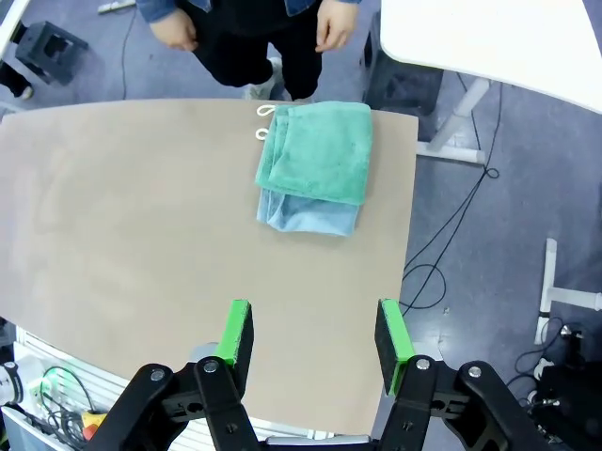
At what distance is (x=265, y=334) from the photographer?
58.7 cm

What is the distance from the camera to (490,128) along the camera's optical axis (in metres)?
1.416

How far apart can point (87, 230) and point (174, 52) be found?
1474 mm

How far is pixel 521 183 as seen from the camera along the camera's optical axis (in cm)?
137.9

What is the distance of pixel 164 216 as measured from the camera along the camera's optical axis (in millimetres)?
628

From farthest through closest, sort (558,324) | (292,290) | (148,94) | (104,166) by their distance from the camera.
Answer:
(148,94) > (558,324) > (104,166) > (292,290)

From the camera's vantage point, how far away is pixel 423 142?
1.415m

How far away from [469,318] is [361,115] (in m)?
1.196

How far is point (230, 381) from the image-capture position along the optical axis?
0.092m

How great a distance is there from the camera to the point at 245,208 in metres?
0.609

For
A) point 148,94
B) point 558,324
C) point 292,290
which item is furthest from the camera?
point 148,94

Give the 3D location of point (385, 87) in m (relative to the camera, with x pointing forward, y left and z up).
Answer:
(1.301, -0.344, 0.608)

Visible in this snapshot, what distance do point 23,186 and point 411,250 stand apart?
4.720 feet

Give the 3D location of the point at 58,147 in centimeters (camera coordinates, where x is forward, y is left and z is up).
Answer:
(68.2, 61.0, 21.7)

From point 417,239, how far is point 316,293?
973 mm

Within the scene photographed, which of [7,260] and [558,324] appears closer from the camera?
[7,260]

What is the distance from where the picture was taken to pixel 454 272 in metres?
1.395

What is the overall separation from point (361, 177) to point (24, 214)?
2.750ft

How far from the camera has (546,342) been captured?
1303mm

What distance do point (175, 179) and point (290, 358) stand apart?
0.401m

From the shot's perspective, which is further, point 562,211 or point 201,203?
point 562,211

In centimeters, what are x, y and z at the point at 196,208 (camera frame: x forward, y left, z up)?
(62.0, 20.0, 4.9)

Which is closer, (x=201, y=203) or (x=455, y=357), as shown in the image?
(x=201, y=203)
